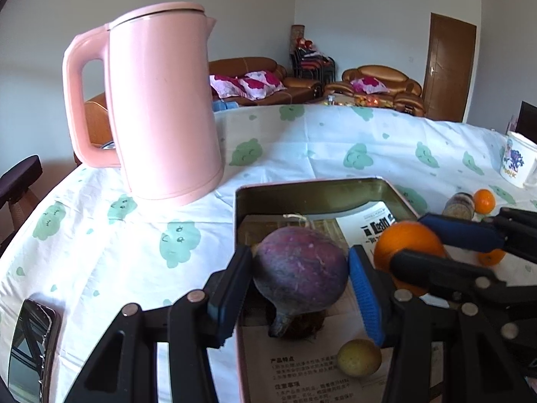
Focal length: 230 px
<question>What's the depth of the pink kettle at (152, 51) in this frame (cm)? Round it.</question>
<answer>16 cm</answer>
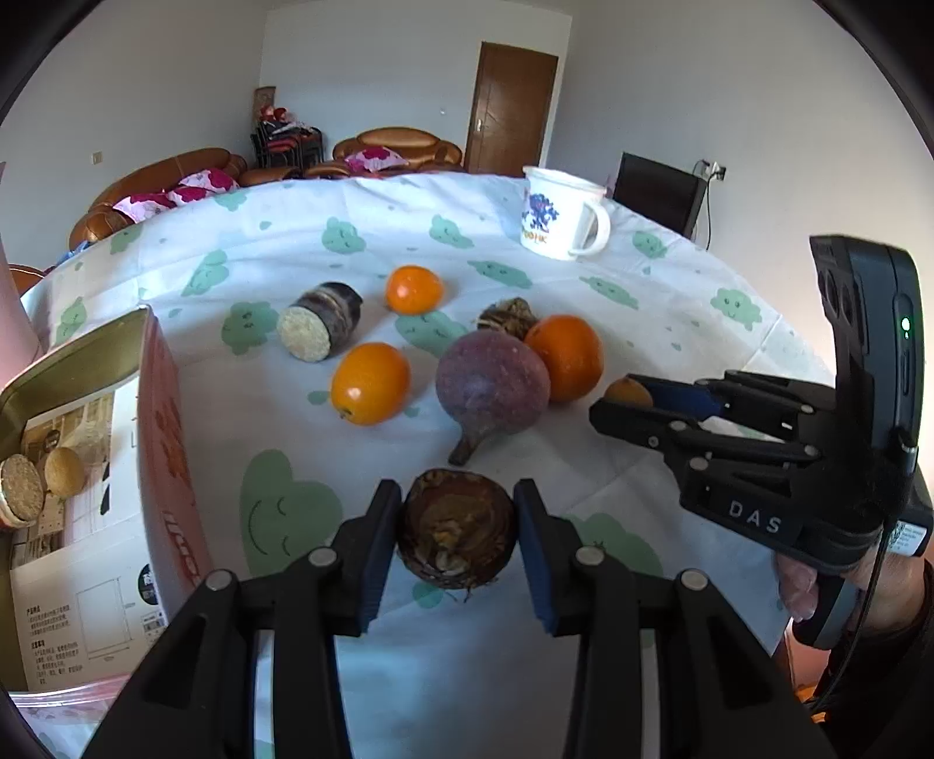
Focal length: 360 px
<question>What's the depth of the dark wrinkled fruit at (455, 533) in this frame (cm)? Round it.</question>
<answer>10 cm</answer>
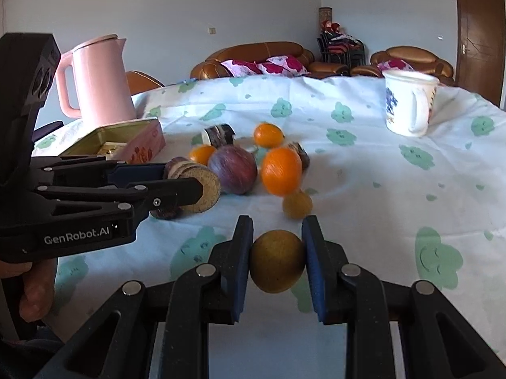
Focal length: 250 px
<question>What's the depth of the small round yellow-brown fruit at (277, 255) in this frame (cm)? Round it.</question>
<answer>10 cm</answer>
